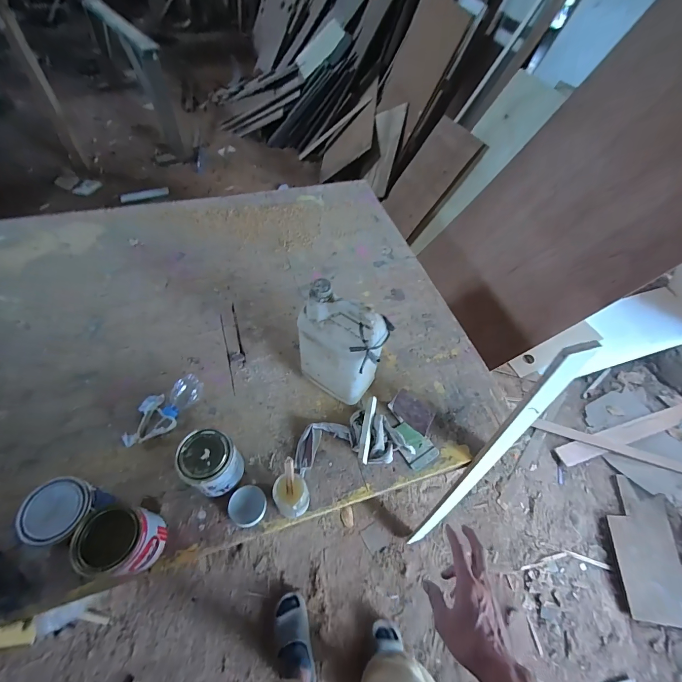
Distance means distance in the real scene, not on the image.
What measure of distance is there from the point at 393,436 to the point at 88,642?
4.431 ft

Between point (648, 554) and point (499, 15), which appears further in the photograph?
point (499, 15)

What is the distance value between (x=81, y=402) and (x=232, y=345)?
0.372 metres

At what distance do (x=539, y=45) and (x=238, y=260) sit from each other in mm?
2092

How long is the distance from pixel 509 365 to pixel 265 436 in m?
1.475

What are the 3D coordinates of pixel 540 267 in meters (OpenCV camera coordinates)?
(0.896, -0.330, 1.494)

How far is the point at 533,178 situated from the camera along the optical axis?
150.5 cm

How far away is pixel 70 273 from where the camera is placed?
1.038 meters

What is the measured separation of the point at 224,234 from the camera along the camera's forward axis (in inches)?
46.85

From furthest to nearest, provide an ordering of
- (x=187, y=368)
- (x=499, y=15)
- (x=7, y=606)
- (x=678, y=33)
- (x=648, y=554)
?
(x=499, y=15) → (x=648, y=554) → (x=678, y=33) → (x=187, y=368) → (x=7, y=606)

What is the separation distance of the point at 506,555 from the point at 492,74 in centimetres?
245.8

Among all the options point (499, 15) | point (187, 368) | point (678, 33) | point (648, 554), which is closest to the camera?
point (187, 368)

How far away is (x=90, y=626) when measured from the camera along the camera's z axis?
3.866ft

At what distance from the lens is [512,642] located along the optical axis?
4.087 feet

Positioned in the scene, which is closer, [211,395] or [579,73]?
[211,395]

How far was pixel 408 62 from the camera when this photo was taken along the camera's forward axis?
2113mm

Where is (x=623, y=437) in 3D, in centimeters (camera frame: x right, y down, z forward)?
(137.3, 46.7, 162.0)

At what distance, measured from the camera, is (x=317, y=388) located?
2.883 feet

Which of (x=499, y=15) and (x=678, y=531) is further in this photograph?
(x=499, y=15)

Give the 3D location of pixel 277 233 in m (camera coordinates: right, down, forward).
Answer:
(-0.231, -0.392, 1.219)

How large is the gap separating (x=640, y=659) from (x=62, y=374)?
7.054 ft

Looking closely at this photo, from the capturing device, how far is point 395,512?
1437 mm

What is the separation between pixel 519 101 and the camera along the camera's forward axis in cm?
163.6
